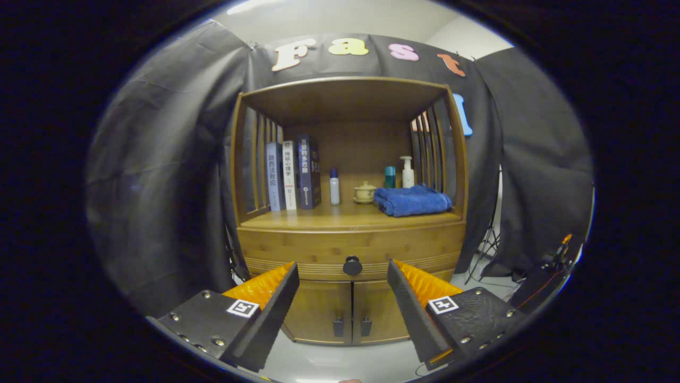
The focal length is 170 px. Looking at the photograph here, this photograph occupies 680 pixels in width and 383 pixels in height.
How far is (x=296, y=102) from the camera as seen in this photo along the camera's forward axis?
0.428m

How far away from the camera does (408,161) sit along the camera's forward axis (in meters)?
0.585

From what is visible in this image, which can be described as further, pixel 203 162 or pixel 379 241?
pixel 203 162

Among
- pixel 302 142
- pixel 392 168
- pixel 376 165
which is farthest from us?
pixel 376 165

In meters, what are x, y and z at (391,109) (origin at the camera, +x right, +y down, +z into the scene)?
(0.162, -0.346, 0.505)

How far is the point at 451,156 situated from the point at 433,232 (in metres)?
0.586

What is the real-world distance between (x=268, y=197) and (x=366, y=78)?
0.489 meters

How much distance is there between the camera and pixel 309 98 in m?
0.417

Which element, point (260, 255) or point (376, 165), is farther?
point (376, 165)

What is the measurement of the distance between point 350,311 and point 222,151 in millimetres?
892

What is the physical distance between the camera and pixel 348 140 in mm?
653

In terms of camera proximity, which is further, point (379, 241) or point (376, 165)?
point (376, 165)

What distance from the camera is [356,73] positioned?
0.674 meters

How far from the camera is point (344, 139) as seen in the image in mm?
653

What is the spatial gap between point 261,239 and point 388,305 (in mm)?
367

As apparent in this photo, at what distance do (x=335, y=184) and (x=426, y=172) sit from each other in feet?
1.067

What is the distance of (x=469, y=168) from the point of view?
724 mm

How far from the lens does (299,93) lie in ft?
1.238

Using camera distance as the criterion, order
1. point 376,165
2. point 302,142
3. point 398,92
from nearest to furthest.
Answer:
point 398,92 → point 302,142 → point 376,165

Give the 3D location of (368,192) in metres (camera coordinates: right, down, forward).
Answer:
(0.082, -0.024, 0.570)

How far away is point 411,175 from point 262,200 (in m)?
0.510

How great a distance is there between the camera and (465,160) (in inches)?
12.74

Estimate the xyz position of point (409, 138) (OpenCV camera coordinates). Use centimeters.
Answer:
(27.3, -28.6, 64.1)
